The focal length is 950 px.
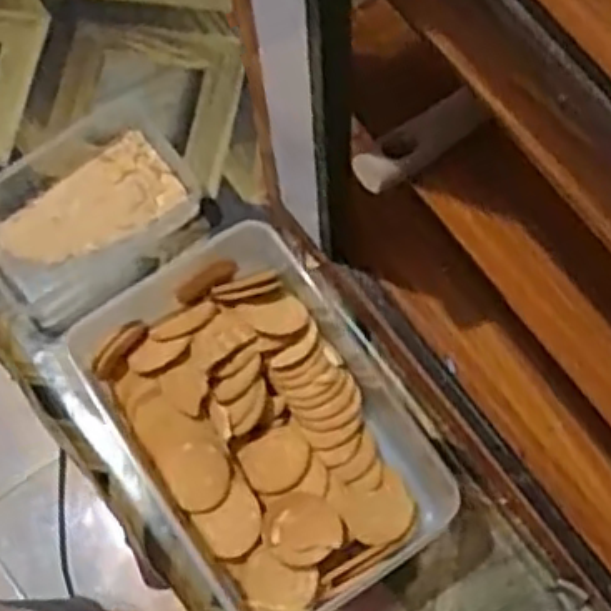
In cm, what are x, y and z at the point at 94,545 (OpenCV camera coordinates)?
(-29.3, 33.3, 131.2)

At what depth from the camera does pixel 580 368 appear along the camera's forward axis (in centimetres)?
62.7

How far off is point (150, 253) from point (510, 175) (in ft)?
1.276

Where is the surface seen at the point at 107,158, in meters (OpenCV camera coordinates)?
(-0.191, -0.141, 0.937)

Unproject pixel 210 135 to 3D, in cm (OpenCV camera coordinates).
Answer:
(-9.5, -16.9, 96.9)

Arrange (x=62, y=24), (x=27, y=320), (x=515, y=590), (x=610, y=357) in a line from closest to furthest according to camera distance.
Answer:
(x=610, y=357)
(x=515, y=590)
(x=27, y=320)
(x=62, y=24)

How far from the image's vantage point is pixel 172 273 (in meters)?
0.818

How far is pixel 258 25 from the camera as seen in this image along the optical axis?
2.935 feet

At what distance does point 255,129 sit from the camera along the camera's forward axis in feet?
3.118

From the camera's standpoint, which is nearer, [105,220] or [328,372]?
[328,372]

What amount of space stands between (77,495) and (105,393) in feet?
1.796

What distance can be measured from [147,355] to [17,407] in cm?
71.3

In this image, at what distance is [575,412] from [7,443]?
3.158ft

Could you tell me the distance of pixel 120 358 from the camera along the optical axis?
2.746 feet

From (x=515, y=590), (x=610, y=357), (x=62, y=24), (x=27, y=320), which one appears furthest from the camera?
(x=62, y=24)

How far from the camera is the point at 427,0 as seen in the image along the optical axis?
1.826ft

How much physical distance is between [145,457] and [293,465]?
0.126 metres

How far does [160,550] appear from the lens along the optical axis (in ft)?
2.657

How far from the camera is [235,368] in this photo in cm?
81.1

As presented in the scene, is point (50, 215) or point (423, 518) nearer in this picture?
point (423, 518)

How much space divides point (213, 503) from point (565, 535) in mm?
296

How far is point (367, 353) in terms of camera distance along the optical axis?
0.845 meters

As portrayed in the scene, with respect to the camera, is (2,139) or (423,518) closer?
(423,518)
